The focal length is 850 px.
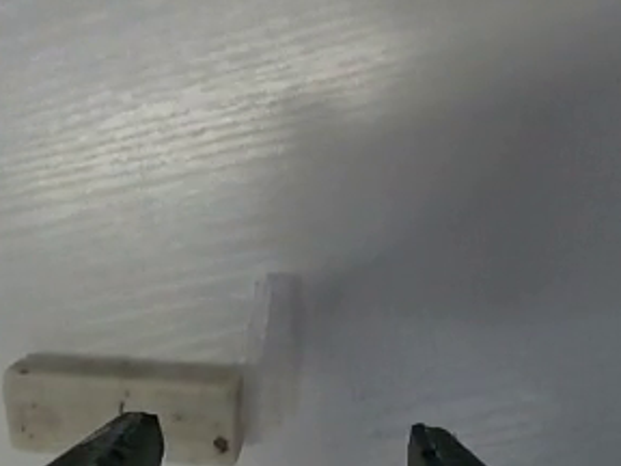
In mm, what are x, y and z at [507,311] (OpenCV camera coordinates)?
(42, 17, 181)

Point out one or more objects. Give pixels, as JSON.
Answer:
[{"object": "whitish eraser", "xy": [123, 404]}]

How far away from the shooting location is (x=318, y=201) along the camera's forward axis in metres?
0.181

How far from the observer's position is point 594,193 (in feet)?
0.568

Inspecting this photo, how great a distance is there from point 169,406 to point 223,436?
14 millimetres

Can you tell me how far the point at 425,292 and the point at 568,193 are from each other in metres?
0.035

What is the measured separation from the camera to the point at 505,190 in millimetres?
175

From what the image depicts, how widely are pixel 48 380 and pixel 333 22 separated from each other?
0.100m

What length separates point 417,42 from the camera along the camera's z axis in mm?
172

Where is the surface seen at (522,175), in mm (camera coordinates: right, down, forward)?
(43, -11, 174)

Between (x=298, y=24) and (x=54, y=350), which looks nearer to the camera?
(x=298, y=24)

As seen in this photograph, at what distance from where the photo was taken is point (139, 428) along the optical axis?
13.7 cm

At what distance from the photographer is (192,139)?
0.182 metres

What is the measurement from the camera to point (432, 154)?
6.93 inches

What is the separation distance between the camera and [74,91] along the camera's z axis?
18.4 centimetres
